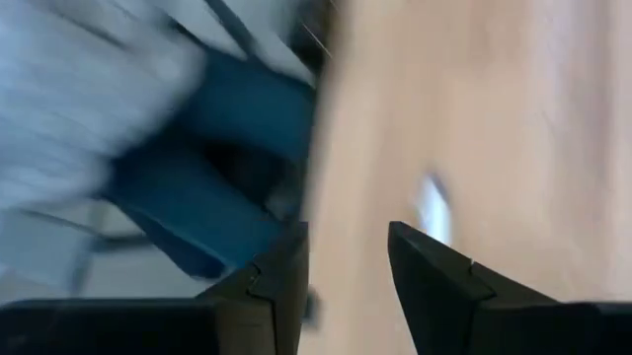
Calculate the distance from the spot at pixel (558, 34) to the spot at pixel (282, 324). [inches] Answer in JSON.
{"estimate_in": 10}
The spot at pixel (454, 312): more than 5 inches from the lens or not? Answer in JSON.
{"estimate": false}
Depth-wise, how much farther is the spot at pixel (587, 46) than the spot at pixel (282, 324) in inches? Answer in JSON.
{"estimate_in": 5}
